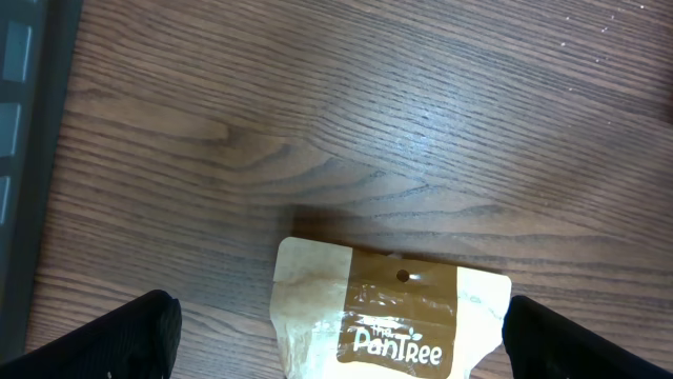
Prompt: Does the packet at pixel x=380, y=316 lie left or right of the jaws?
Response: right

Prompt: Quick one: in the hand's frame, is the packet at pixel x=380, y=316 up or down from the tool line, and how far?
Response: down 78 mm

